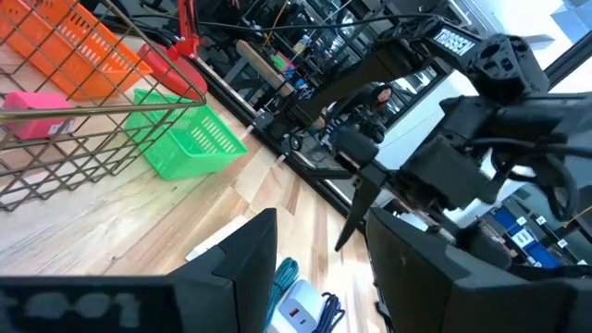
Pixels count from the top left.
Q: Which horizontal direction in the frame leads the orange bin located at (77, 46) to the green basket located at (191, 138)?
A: right
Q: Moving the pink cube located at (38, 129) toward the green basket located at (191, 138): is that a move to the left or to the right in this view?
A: right
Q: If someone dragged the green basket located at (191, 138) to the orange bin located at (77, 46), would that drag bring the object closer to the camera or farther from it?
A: closer
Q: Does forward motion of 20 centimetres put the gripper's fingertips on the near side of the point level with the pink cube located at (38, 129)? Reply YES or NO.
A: NO.
